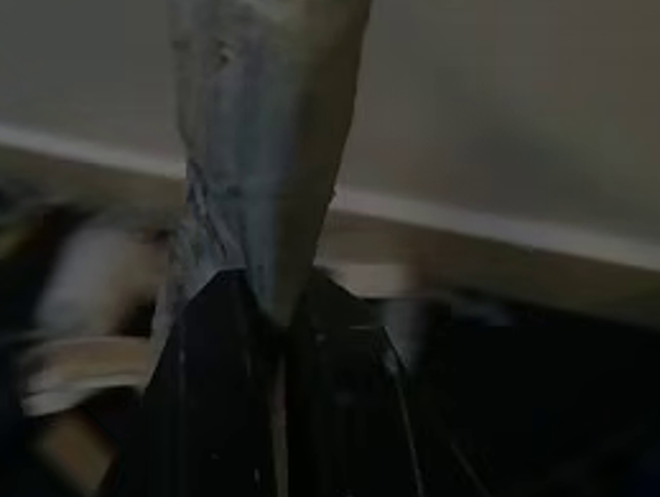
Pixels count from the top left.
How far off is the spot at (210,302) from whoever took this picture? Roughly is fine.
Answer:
About 9 centimeters.
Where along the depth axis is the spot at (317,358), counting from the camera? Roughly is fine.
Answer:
About 8 centimeters.
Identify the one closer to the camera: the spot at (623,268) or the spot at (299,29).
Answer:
The spot at (299,29).
